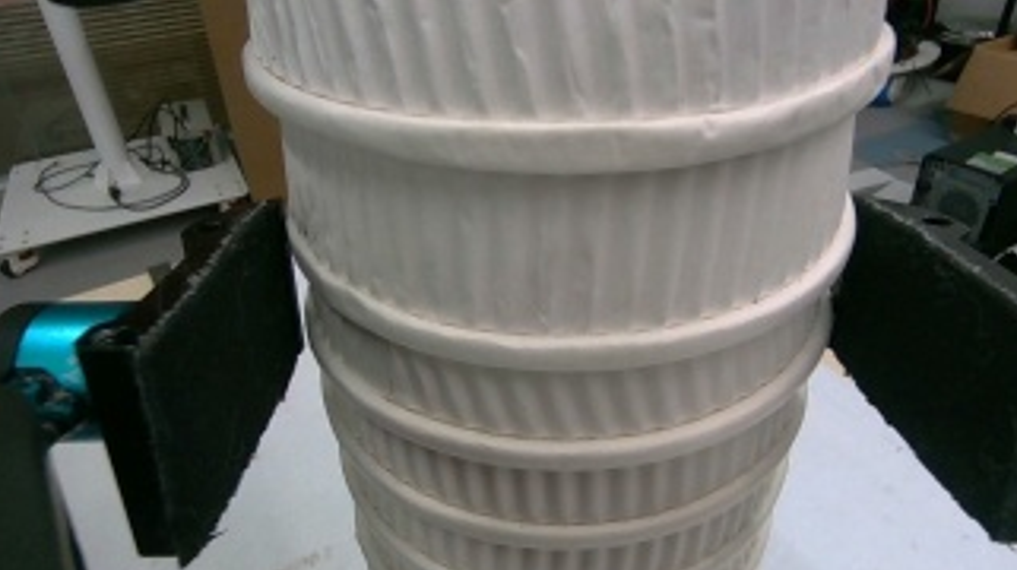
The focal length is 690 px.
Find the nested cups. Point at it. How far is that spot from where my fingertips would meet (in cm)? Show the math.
Where the fingertips would meet: pixel (563, 314), depth: about 11.2 cm
Nested cups: pixel (568, 277), depth: about 6.5 cm
Ahead = object depth - fingertip depth = 6.5 - 11.2 = -4.7 cm
Right of the fingertips: about -0.3 cm
Down from the fingertips: about -0.6 cm
Straight-line distance = sqrt(ahead^2 + right^2 + down^2) = sqrt((-4.7)^2 + (-0.3)^2 + (-0.6)^2) = 4.7 cm
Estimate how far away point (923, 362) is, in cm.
8.6
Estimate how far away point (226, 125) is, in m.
2.17
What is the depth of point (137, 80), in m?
2.42
